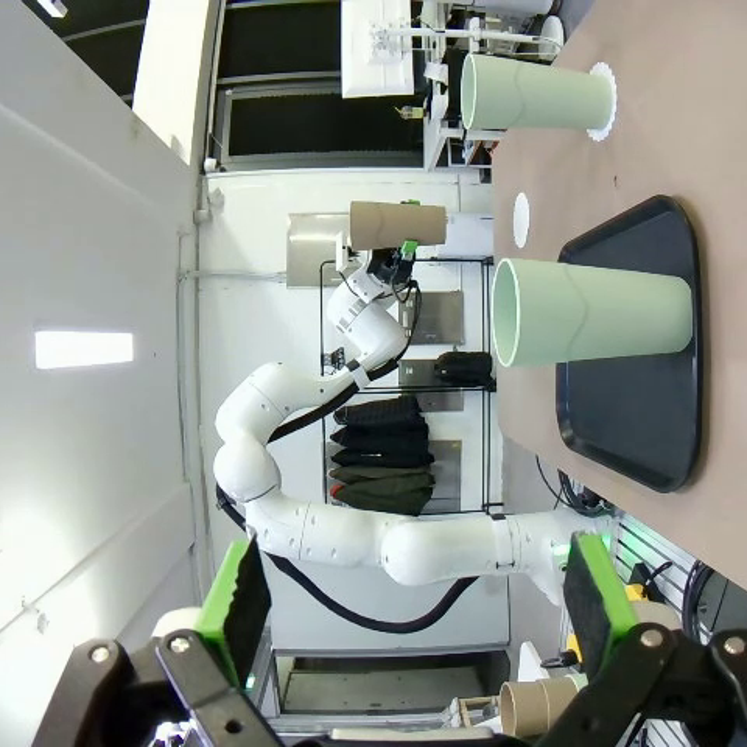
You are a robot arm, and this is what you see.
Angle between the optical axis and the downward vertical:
90 degrees
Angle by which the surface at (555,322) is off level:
85 degrees
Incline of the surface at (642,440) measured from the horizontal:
0 degrees
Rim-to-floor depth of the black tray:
1.1 cm
